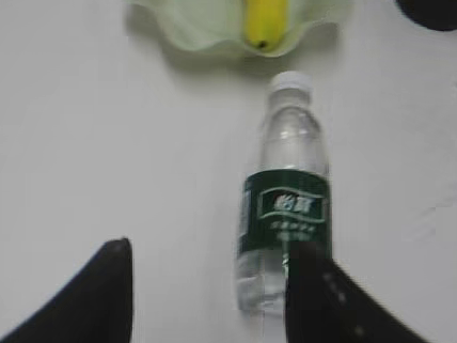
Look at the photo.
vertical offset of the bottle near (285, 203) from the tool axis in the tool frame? 8.1cm down.
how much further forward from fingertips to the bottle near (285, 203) 18.5cm.
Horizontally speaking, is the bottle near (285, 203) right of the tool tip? Yes.
